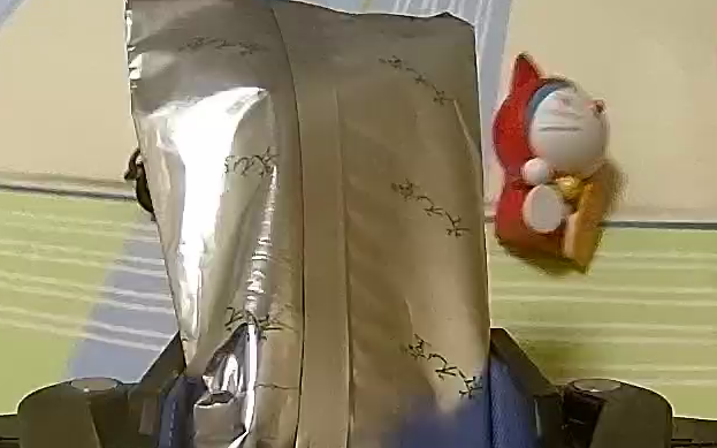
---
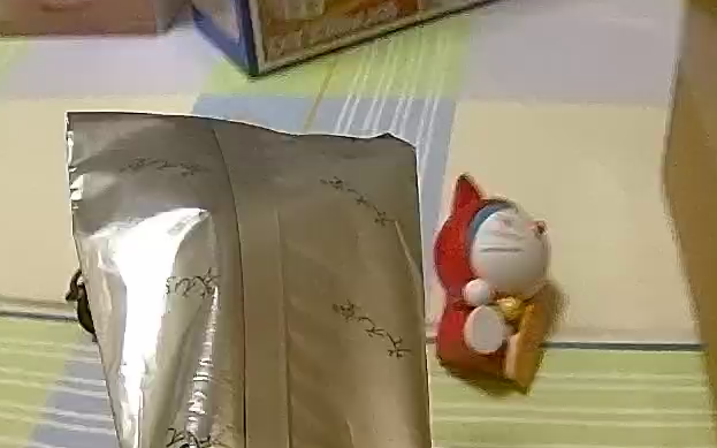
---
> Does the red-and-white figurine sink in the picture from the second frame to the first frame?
No
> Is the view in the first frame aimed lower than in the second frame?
Yes
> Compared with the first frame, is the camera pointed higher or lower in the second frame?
Higher
